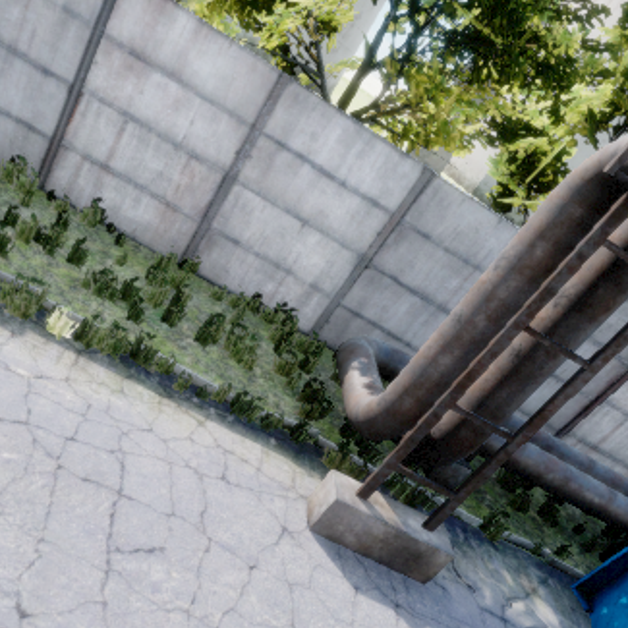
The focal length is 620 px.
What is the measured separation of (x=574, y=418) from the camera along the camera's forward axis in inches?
539

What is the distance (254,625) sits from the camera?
5.54 meters

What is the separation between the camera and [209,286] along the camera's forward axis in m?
11.8

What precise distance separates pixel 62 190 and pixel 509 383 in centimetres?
778

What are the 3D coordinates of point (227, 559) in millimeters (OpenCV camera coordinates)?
(-904, 2542, 6051)

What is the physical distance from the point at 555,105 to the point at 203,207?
867cm

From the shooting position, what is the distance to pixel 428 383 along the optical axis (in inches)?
292

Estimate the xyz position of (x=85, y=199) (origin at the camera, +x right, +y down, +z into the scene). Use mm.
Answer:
(-4175, -2032, 11111)

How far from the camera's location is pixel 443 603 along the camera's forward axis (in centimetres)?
767

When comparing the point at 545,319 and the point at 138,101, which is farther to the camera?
the point at 138,101

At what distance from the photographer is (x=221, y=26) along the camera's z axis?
1474cm

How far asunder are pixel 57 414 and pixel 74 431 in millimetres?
288

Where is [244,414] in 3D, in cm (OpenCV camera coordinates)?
(-99, 142, 844)

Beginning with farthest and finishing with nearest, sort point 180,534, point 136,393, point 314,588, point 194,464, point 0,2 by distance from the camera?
point 0,2 > point 136,393 > point 194,464 > point 314,588 > point 180,534

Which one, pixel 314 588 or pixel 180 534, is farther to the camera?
pixel 314 588

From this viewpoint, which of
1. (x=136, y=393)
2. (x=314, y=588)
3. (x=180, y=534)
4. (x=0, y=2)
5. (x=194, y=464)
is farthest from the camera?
(x=0, y=2)

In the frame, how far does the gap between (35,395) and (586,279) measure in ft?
20.0

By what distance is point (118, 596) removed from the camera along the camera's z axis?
4903 mm

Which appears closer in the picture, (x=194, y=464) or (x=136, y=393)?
(x=194, y=464)

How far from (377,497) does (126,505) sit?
3.25 metres

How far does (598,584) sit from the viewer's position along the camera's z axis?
977 cm

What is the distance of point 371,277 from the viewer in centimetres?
1207

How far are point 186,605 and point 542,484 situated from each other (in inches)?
285
